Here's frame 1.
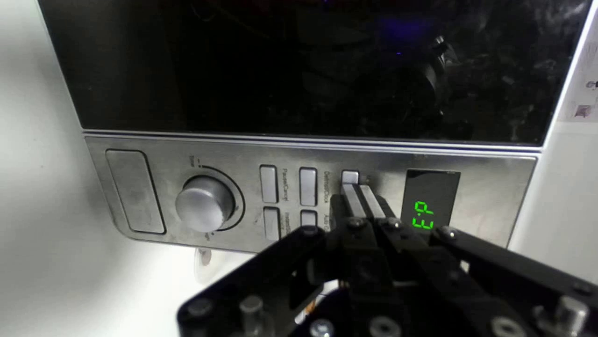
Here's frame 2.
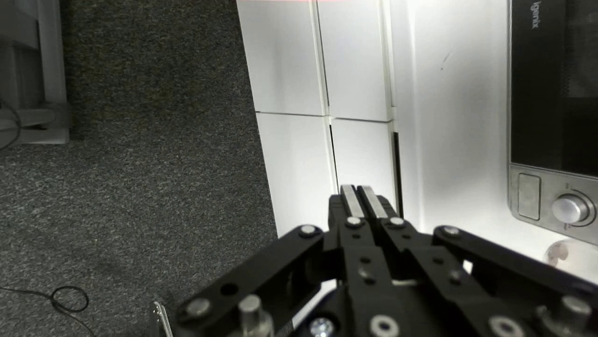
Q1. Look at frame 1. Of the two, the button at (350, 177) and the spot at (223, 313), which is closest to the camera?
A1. the spot at (223, 313)

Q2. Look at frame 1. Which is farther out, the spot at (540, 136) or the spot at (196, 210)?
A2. the spot at (196, 210)

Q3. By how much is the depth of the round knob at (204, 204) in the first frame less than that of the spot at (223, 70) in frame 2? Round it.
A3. 113 cm

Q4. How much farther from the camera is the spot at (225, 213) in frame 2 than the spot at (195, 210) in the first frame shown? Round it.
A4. 125 cm

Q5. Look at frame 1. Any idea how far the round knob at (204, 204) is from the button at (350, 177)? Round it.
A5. about 8 cm

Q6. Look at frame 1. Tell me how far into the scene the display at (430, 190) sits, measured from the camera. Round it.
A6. about 17 cm

